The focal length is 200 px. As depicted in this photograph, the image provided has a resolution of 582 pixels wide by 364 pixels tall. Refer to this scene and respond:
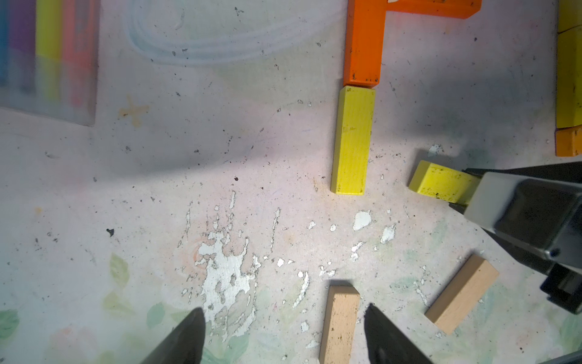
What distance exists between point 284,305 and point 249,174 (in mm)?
134

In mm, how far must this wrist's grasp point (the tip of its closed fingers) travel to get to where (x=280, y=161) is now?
125

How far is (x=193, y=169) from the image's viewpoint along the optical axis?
184 millimetres

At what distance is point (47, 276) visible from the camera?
18.2 centimetres

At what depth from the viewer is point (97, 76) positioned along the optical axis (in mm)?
162

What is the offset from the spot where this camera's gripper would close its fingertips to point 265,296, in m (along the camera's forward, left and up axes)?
(0.117, 0.020, -0.050)

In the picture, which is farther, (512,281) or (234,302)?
(512,281)

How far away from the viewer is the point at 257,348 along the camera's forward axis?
22.0 cm

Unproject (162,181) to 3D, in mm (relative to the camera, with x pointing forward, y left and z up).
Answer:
(182, 109, 10)

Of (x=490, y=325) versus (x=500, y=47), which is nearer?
(x=500, y=47)

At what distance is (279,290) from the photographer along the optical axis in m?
0.214

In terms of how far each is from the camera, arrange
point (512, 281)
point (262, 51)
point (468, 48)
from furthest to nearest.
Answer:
point (512, 281)
point (468, 48)
point (262, 51)

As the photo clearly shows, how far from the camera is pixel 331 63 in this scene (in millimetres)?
184

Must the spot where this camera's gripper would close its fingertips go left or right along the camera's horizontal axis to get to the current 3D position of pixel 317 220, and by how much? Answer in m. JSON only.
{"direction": "right", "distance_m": 0.032}

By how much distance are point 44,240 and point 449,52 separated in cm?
40.3

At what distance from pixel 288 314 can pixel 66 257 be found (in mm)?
214

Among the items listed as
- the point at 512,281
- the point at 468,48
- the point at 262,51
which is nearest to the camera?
the point at 262,51

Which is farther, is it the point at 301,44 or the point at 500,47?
the point at 500,47

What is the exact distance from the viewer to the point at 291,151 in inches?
7.58

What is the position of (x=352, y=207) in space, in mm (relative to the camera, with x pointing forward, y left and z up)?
(209, -69, -14)

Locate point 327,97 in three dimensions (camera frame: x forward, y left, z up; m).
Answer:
(0.189, -0.039, 0.083)

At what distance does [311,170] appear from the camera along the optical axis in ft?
0.649

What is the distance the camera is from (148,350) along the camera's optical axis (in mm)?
205

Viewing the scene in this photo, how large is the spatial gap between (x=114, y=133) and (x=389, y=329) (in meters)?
0.225

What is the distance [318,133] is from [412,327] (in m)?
0.243

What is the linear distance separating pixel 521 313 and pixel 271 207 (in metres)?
0.359

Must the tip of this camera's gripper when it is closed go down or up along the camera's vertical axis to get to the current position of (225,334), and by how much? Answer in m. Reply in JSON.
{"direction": "down", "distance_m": 0.087}
